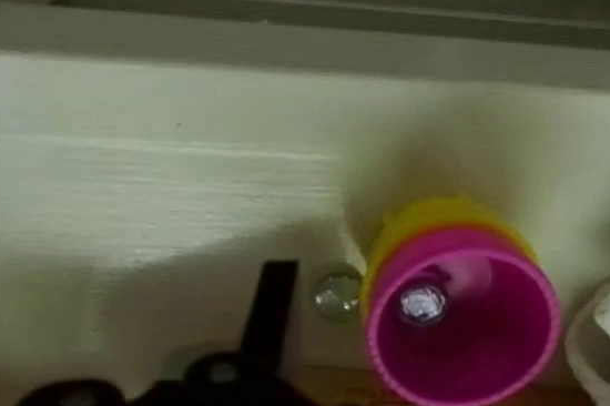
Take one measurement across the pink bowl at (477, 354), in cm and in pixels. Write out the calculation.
True span ≈ 5.6 cm
Edge pixels: (392, 255), (523, 386)
Span in pixels = √((523 - 392)² + (386 - 255)²) = 185 px
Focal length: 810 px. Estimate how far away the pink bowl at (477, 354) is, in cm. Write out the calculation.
Depth = focal length · true span / span in pixels = 810 · 5.6 / 185 = 24.5 cm
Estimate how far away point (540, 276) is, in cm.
22.7
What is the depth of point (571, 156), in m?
0.28
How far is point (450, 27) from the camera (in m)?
0.65
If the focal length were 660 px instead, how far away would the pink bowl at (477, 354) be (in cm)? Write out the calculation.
Depth = focal length · true span / span in pixels = 660 · 5.6 / 185 = 20.0 cm
